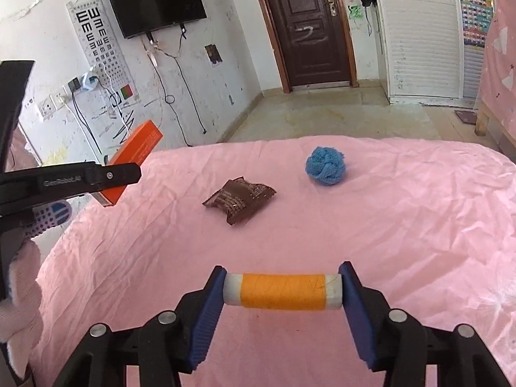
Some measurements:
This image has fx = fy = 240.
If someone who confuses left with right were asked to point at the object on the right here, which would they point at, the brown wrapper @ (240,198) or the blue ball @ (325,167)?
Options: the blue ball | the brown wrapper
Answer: the brown wrapper
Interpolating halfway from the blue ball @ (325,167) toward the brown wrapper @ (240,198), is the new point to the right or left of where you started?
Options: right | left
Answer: left
